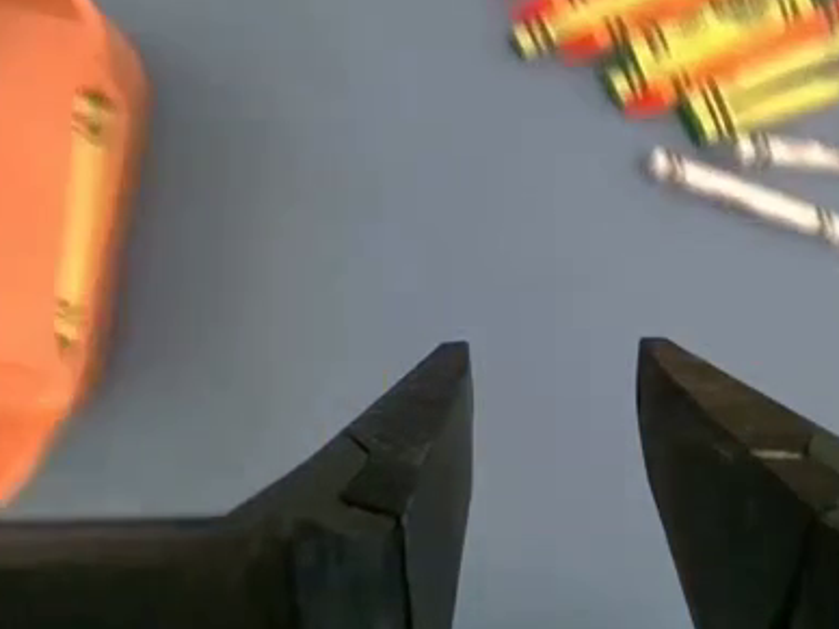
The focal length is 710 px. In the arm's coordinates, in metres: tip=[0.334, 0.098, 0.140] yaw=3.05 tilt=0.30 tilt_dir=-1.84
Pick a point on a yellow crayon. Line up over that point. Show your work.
Yellow crayon: pixel (89, 132)
Spot straight below the gripper: (494, 288)
Gap right in the picture: about -0.130 m
Gap up in the picture: about 0.051 m
Picture right, in the arm's axes = (cos(yaw), sin(yaw)) = (cos(3.05), sin(3.05)) = (-0.996, 0.091)
Picture up, in the arm's axes = (-sin(yaw), cos(yaw)) = (-0.091, -0.996)
Move = gap right * picture right + gap up * picture up = -0.130 * (-0.996, 0.091) + 0.051 * (-0.091, -0.996) = (0.125, -0.063) m
New position = tip + move = (0.334, 0.098) + (0.125, -0.063) = (0.459, 0.035) m
Length of the move = sqrt(0.125^2 + (-0.063)^2) = 0.140 m
Lined up before the move (within 0.02 m)? 0.140 >= 0.02, so no
